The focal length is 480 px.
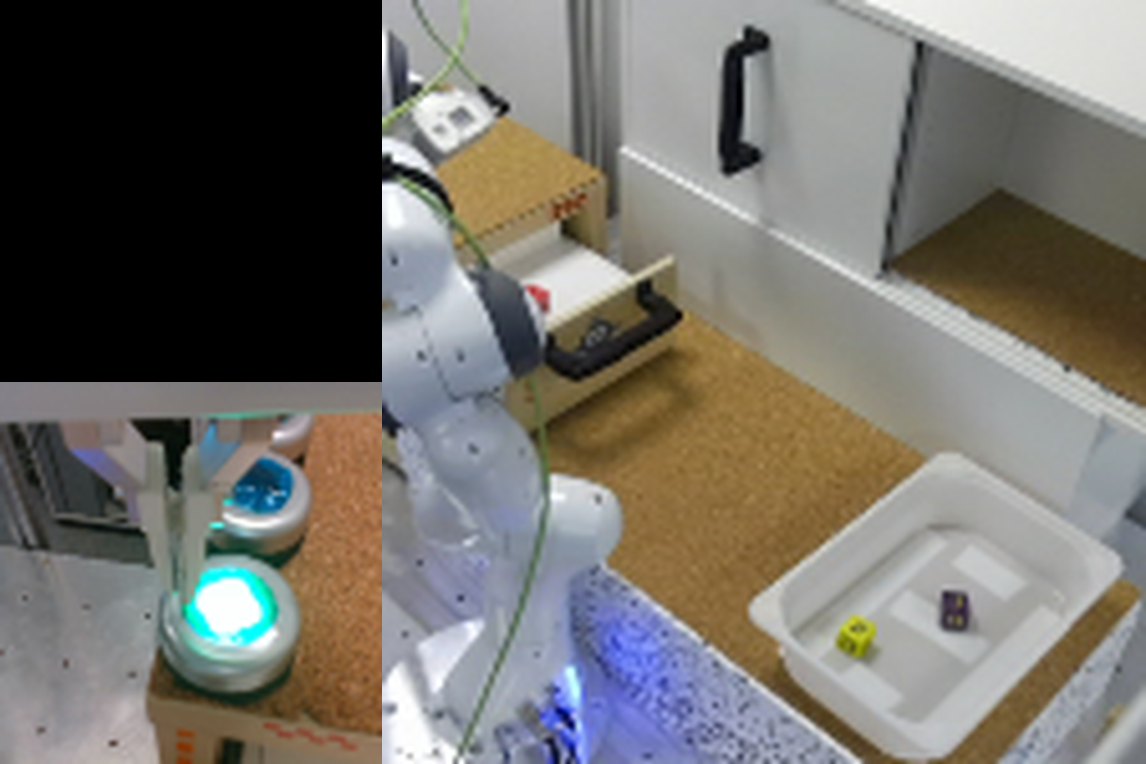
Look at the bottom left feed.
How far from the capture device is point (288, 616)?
0.218 meters

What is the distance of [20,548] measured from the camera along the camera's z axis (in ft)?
2.774

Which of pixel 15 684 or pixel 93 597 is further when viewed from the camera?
pixel 93 597

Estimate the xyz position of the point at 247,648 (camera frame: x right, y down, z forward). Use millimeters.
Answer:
(23, 32, 207)

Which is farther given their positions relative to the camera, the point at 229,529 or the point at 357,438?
the point at 357,438

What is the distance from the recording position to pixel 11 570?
0.797 metres

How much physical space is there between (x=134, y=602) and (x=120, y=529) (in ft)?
3.694

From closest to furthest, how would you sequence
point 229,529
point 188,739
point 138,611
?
point 229,529
point 188,739
point 138,611

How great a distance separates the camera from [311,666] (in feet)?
0.782

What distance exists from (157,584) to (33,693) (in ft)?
0.806

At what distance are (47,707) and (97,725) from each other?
0.247ft

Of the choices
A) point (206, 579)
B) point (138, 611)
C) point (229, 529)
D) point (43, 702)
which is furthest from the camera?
point (138, 611)

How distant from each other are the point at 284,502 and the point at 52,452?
5.139 feet

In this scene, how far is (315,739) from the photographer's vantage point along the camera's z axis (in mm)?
235

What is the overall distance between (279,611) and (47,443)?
1.593 m

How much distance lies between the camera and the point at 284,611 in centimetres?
21.8

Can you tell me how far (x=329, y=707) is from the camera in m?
0.227

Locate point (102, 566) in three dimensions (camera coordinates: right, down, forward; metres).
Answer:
(-0.155, -0.013, 0.800)

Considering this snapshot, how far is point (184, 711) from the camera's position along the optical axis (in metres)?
0.238

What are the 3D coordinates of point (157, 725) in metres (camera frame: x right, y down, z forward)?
(-0.021, 0.082, 0.258)

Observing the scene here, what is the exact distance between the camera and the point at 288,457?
0.296 m

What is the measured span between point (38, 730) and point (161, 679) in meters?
0.472
